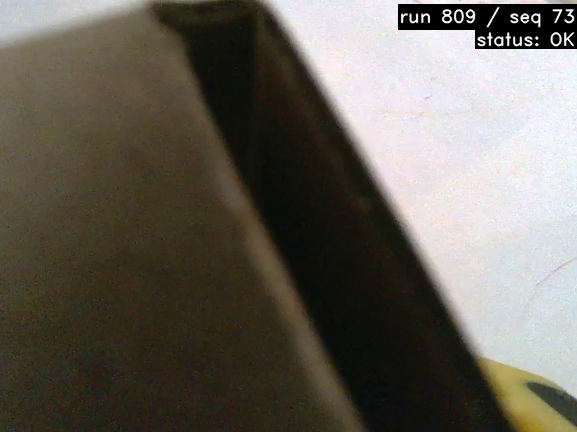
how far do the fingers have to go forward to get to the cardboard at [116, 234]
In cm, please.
7.5
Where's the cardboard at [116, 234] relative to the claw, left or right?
left
